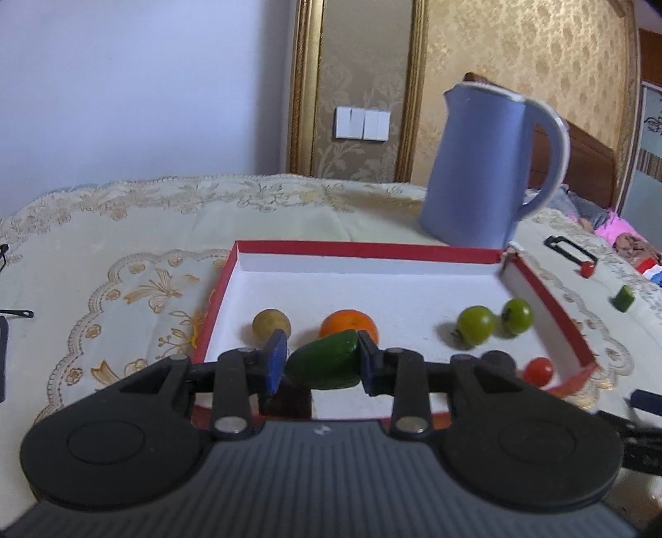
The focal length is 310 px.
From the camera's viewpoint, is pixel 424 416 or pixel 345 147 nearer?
pixel 424 416

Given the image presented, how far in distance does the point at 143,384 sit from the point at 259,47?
88.8 cm

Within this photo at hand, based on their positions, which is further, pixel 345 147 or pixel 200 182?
pixel 345 147

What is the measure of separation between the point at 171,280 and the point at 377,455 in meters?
0.279

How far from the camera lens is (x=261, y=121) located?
80.6cm

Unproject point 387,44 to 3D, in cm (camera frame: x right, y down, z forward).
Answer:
(18.7, -62.4, 71.2)

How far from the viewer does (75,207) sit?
1.355 ft

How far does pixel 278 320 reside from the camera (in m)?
0.214

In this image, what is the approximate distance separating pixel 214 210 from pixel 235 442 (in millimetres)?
414

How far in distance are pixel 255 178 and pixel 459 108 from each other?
1.269ft

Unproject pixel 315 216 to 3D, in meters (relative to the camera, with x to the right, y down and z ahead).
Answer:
(-0.009, -0.066, 0.439)

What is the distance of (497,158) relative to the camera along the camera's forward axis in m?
0.330

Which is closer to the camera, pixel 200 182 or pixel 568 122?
pixel 200 182

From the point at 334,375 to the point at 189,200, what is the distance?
423mm

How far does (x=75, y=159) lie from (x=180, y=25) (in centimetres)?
48.9

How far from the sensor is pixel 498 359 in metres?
0.181

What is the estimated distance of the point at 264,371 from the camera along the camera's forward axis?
9.5 cm

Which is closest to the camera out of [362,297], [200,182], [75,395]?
[75,395]

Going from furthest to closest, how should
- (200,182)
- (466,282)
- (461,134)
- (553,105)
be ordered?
(553,105), (200,182), (461,134), (466,282)

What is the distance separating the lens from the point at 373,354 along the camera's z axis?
0.109 meters

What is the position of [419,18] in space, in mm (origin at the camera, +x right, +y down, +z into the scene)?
(291, -729, 676)

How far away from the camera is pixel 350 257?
0.307 metres

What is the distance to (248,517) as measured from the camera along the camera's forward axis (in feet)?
0.116
